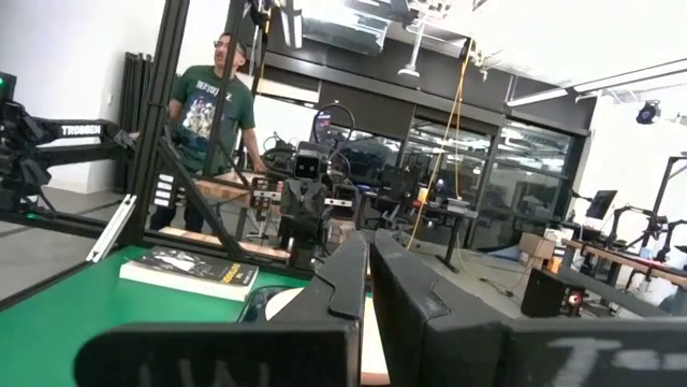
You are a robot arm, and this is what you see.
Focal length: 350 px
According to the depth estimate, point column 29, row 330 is 39 cm from the camera.
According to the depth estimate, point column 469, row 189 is 467 cm from the camera.
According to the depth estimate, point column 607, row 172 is 442 cm from the camera.
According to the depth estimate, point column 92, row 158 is 77 cm from the camera.
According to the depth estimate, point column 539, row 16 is 332 cm from the camera.
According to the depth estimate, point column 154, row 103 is 67 cm from the camera.
